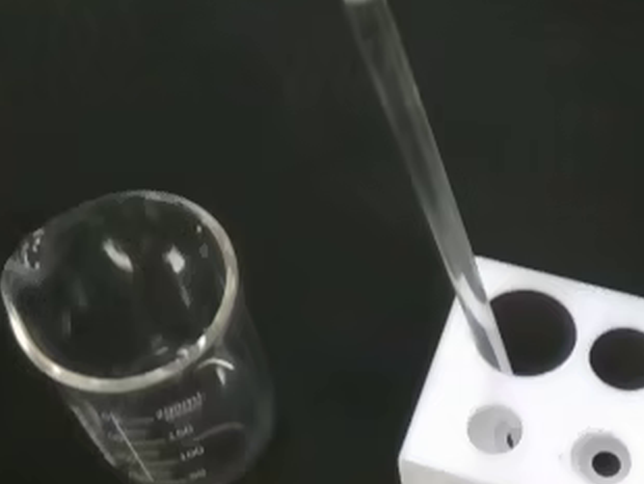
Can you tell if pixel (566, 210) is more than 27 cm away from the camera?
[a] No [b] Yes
[b]
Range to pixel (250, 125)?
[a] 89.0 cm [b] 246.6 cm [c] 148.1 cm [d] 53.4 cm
[d]
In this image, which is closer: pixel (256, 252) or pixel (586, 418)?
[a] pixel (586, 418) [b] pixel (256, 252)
[a]
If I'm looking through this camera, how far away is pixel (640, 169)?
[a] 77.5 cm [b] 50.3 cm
[b]
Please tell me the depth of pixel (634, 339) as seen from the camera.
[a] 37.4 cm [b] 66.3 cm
[a]
